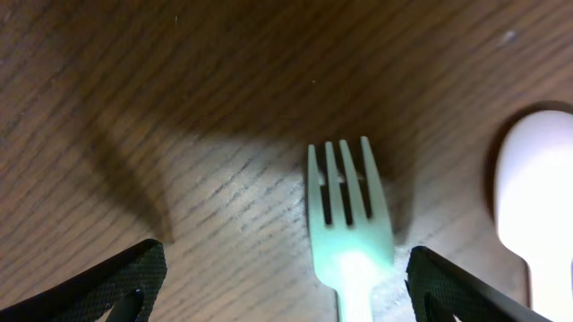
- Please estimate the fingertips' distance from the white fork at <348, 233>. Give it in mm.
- 25 millimetres.
